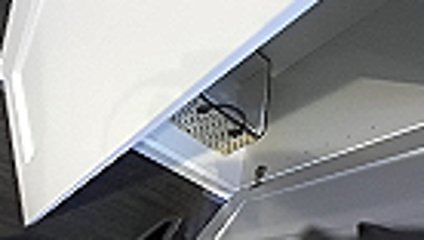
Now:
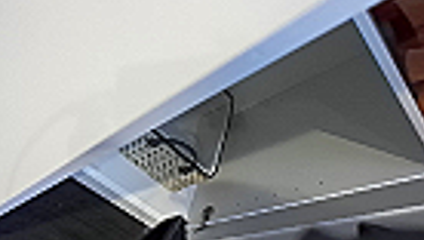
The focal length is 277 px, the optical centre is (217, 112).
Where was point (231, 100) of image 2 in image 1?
[269, 63]
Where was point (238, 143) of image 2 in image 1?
[283, 101]
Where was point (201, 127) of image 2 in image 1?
[244, 91]
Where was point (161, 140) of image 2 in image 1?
[210, 106]
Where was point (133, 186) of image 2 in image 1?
[189, 152]
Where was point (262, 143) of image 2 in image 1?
[306, 99]
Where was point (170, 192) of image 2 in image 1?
[222, 156]
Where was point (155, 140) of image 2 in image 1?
[204, 106]
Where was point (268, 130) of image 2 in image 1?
[311, 86]
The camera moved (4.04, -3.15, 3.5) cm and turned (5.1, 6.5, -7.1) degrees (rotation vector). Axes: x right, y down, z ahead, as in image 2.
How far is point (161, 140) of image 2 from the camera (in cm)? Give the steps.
In image 1: (210, 106)
Lens distortion: small
With the camera's turn undone = (210, 106) rotated by (-5.1, -6.5, 7.1) degrees = (178, 128)
Parallax in x = 178 - 161 = 17 px
Pixels from centre = 178 - 217 = -39 px
Depth = (focal length * move right - pixels from centre * move ahead) / parallax = (277 * 4.04 - (-39) * 3.5) / 17 = (1119.08 - (-136.5)) / 17 = 1255.58 / 17 = 73.9 cm
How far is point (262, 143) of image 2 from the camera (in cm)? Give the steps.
In image 1: (306, 99)
Lens distortion: small
With the camera's turn undone = (306, 99) rotated by (-5.1, -6.5, 7.1) degrees = (272, 133)
Parallax in x = 272 - 262 = 10 px
Pixels from centre = 272 - 217 = 55 px
Depth = (focal length * move right - pixels from centre * move ahead) / parallax = (277 * 4.04 - 55 * 3.5) / 10 = (1119.08 - 192.5) / 10 = 926.58 / 10 = 92.7 cm
